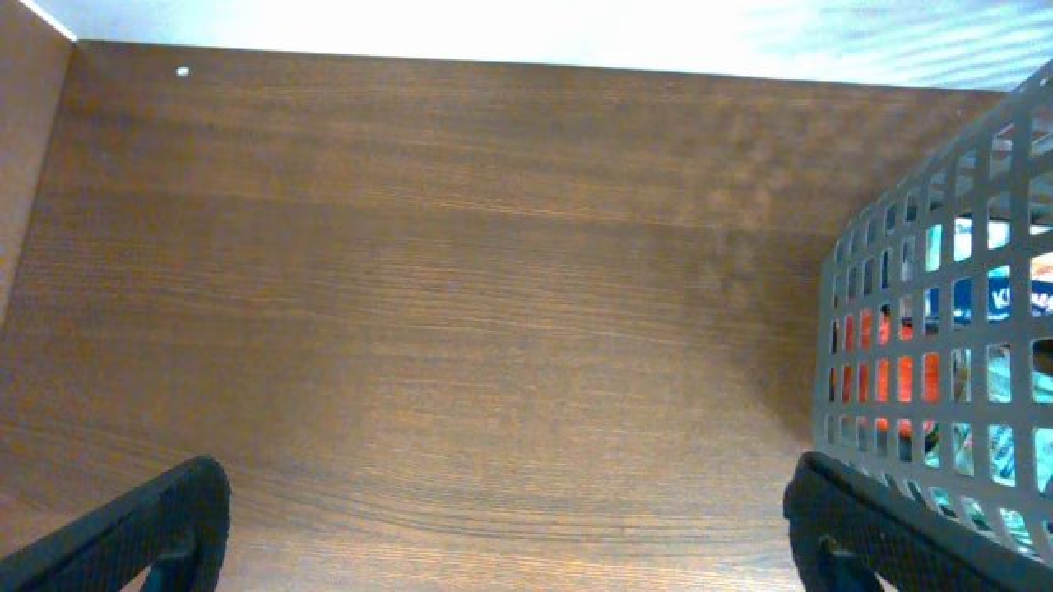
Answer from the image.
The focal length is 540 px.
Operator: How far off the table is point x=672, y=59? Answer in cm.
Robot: 1.8 cm
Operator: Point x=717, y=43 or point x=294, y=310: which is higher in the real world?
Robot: Point x=717, y=43
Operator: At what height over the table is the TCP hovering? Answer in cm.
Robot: 34.8 cm
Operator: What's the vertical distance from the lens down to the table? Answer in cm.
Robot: 44.8 cm
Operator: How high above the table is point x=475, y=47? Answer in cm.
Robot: 1.9 cm
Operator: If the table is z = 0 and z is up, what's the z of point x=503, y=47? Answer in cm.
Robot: 2.1 cm
